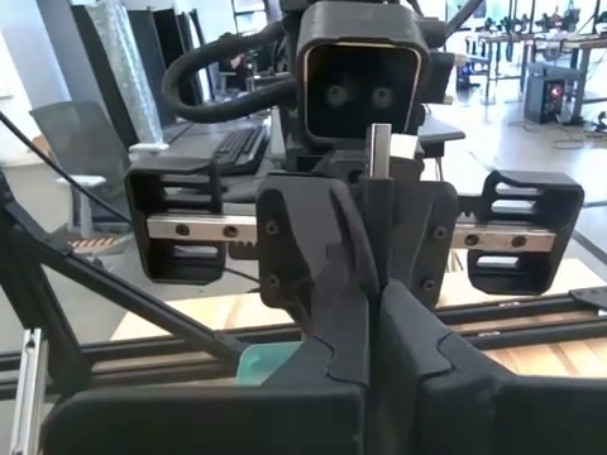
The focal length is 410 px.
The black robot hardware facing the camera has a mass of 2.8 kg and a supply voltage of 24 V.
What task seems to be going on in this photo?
Apparently gripping a small silver metal piece

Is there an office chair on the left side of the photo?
Yes, there is.

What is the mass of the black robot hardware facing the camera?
2.8 kg

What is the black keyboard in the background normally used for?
Typing on a computer

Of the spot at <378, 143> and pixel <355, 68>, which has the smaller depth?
spot at <378, 143>

